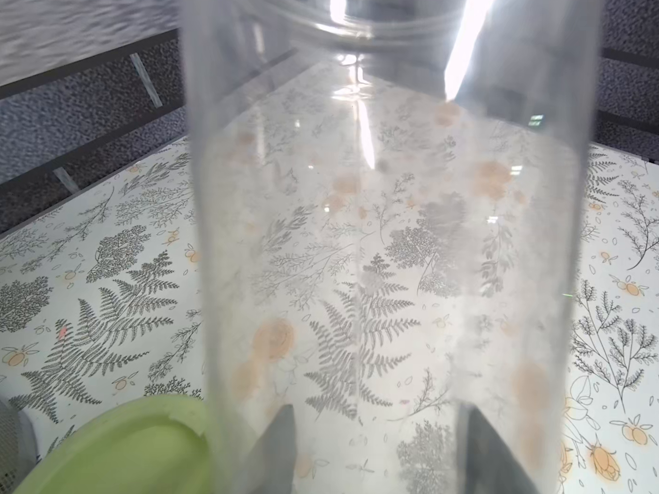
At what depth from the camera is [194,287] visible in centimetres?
34.5

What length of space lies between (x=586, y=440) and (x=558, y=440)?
1.9 cm

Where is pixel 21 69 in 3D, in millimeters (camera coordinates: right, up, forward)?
(-336, 185, 399)

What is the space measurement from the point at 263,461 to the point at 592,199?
18.62 inches

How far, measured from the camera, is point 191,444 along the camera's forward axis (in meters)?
0.13

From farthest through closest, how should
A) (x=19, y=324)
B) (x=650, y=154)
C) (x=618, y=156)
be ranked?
1. (x=650, y=154)
2. (x=618, y=156)
3. (x=19, y=324)

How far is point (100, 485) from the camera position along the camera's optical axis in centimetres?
12.5

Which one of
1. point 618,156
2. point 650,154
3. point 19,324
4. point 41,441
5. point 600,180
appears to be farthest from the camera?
point 650,154

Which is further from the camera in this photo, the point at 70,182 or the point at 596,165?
the point at 70,182

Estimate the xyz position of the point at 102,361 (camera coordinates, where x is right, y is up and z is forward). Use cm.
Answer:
(-19.0, -9.1, 30.5)

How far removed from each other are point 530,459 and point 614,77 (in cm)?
53.9

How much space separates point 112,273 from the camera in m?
0.37

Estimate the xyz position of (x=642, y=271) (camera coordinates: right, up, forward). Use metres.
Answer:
(0.339, -0.025, 0.300)

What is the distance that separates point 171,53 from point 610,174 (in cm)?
65.9

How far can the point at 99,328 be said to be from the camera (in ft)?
1.07

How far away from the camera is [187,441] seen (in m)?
0.13

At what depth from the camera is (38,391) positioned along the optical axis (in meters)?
0.30

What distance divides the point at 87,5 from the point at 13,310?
33.4cm

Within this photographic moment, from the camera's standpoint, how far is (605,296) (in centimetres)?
28.9

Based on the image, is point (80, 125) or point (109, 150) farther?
point (109, 150)

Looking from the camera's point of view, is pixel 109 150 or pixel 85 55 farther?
pixel 109 150

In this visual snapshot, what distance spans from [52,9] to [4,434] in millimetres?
405

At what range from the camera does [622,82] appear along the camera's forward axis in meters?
0.43
